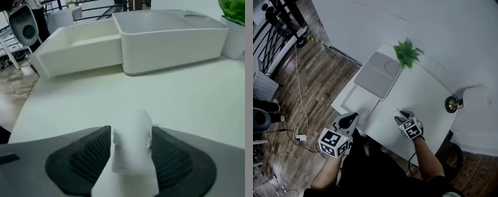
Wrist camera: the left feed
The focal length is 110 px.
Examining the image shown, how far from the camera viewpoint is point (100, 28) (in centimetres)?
29.2

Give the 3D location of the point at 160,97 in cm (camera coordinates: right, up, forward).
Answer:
(6.2, 0.0, 17.9)

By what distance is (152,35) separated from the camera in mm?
154

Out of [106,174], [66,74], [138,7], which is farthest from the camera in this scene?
[138,7]

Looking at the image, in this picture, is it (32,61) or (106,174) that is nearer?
(106,174)

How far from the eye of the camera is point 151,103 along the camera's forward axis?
0.174 metres

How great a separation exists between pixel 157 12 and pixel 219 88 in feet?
0.860

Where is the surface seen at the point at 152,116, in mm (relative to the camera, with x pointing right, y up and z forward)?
(44, -27, 162)

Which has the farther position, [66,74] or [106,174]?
[66,74]

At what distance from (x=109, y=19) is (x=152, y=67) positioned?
0.212 metres

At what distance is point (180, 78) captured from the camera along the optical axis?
0.198m

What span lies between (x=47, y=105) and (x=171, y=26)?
0.275 meters

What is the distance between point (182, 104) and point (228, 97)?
10.0cm

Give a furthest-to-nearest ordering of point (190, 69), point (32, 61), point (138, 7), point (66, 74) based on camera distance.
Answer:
point (138, 7), point (66, 74), point (190, 69), point (32, 61)

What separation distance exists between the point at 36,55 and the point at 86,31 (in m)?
0.183

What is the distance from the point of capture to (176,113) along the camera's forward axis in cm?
15.8

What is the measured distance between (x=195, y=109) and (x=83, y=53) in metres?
0.214

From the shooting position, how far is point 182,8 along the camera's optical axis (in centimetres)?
46.7

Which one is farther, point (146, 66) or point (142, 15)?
point (142, 15)

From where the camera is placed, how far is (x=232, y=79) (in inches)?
6.93

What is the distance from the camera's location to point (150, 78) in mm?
206

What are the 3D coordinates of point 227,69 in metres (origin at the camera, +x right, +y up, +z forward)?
(0.256, 0.057, 0.194)

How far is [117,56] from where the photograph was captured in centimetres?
19.7
